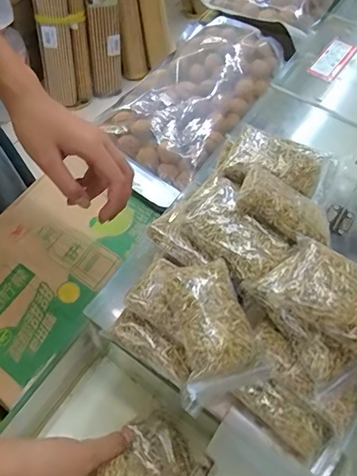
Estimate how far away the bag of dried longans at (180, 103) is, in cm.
65.1
